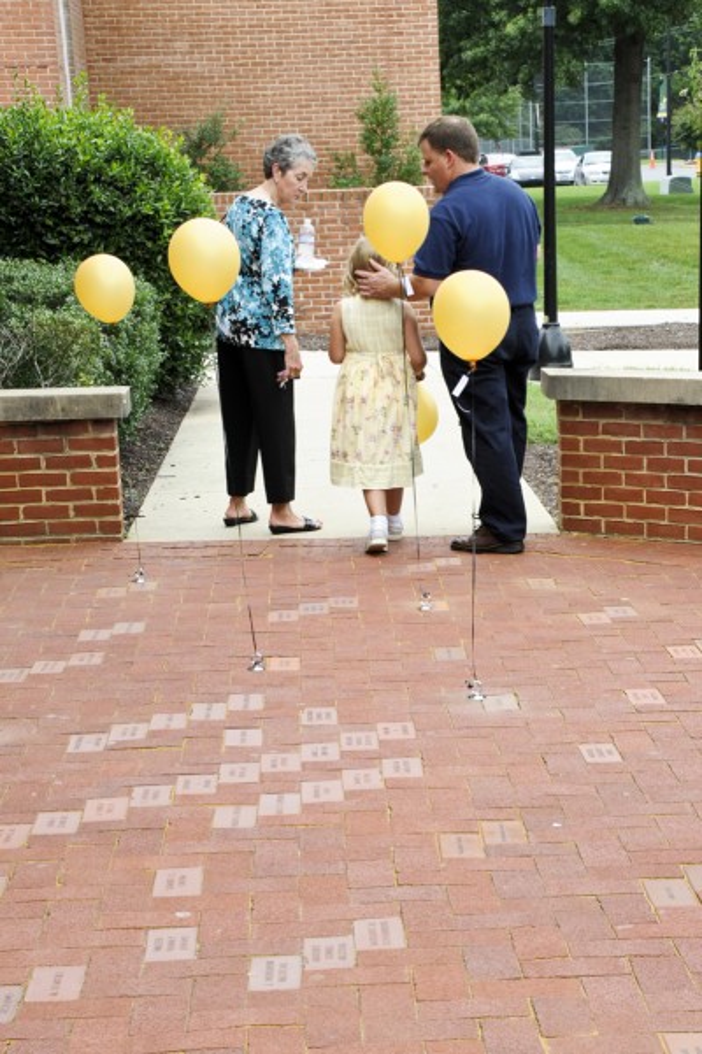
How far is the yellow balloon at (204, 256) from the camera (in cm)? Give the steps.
Opposite edges: (204, 217), (204, 304)
Physical size ~ 36.0 cm
Size in the image = 304 - 217 = 87 px
Focal length ~ 1570 px
Depth = focal length * physical size / size in the image = 1570 * 36.0 / 87 = 649.7 cm
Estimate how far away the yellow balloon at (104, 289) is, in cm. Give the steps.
Opposite edges: (104, 253), (104, 324)
Physical size ~ 32.2 cm
Size in the image = 324 - 253 = 71 px
Depth = focal length * physical size / size in the image = 1570 * 32.2 / 71 = 712.0 cm
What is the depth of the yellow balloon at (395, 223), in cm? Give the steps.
Opposite edges: (395, 181), (395, 264)
Physical size ~ 34.5 cm
Size in the image = 264 - 181 = 83 px
Depth = focal length * physical size / size in the image = 1570 * 34.5 / 83 = 652.6 cm
